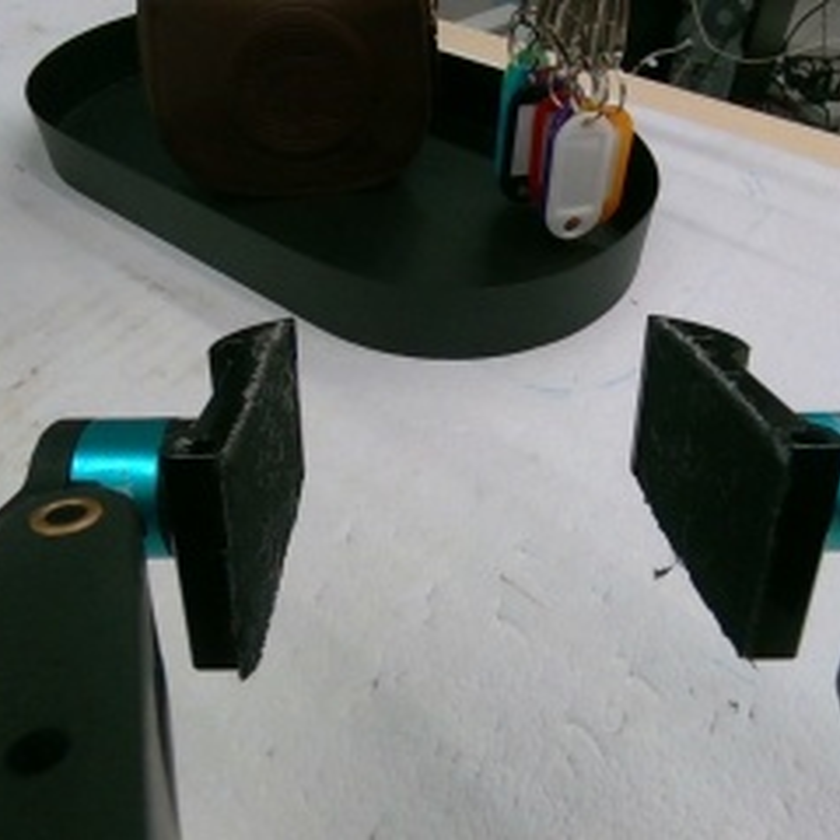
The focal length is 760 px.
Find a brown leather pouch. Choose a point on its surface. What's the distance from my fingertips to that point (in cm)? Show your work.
Where the fingertips would meet: pixel (469, 463), depth: about 11.2 cm
Brown leather pouch: pixel (288, 78), depth: about 28.4 cm
Forward = object depth - fingertip depth = 28.4 - 11.2 = 17.2 cm
Right of the fingertips: about -5.4 cm
Down from the fingertips: about -13.4 cm
Distance = sqrt(forward^2 + right^2 + down^2) = sqrt(17.2^2 + (-5.4)^2 + (-13.4)^2) = 22.5 cm
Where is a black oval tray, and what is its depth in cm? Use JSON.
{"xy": [411, 236], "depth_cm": 30.4}
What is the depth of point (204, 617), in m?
0.084
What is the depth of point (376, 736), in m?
0.172
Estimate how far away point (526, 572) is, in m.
0.201
